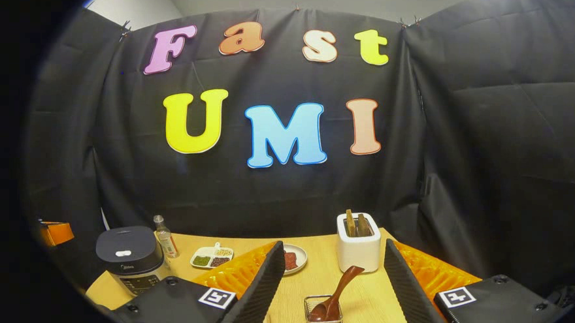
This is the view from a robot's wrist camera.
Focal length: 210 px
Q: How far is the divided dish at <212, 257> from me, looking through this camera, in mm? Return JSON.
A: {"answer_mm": 694}
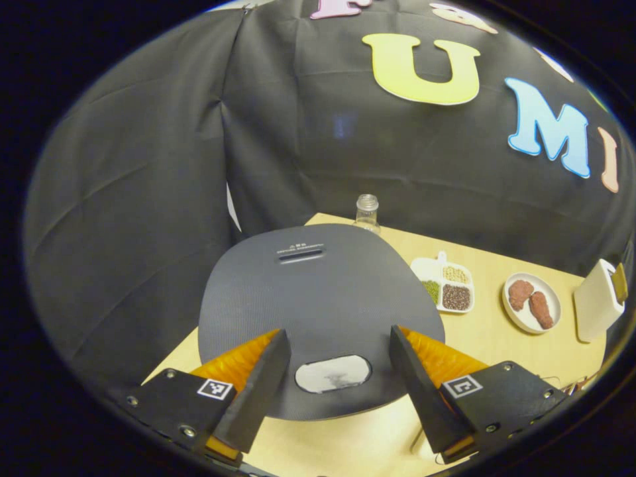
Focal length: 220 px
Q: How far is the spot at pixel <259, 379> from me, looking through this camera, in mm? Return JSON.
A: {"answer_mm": 84}
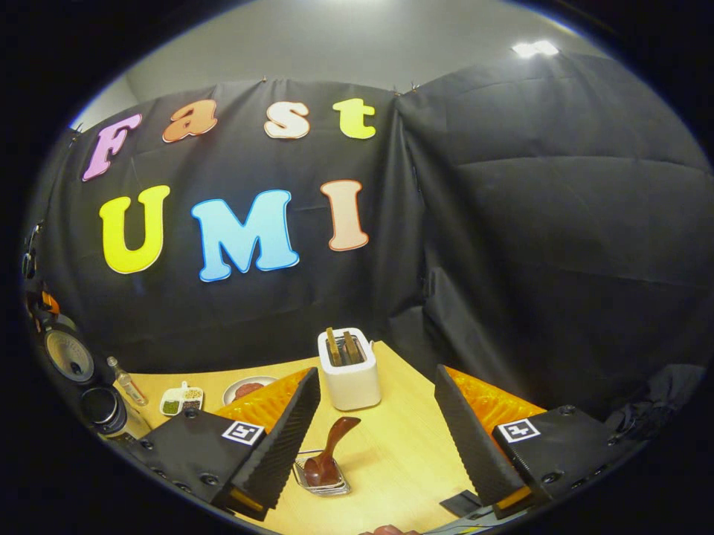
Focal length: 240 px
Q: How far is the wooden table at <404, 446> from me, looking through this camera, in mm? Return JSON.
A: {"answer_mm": 343}
